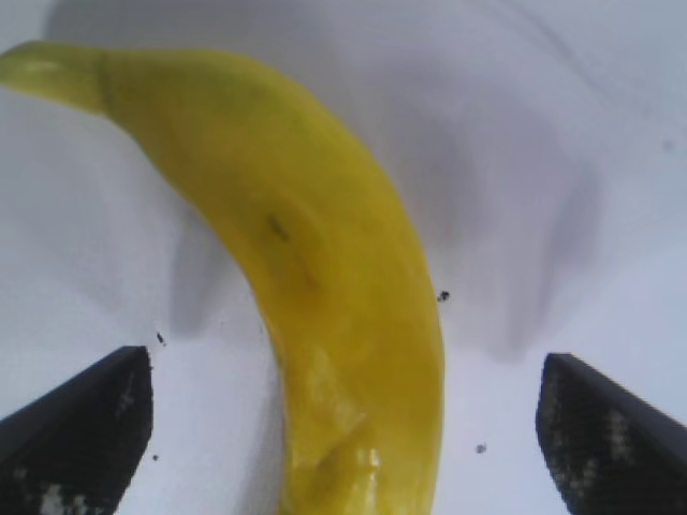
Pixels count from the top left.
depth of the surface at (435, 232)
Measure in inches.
Around 5.3 in.
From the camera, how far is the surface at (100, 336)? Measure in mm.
Around 134 mm.
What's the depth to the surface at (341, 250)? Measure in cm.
Around 10.2 cm.
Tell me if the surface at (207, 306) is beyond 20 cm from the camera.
No.
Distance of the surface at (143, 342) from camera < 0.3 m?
Yes.
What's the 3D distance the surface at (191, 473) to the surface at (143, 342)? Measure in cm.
Around 3.7 cm.
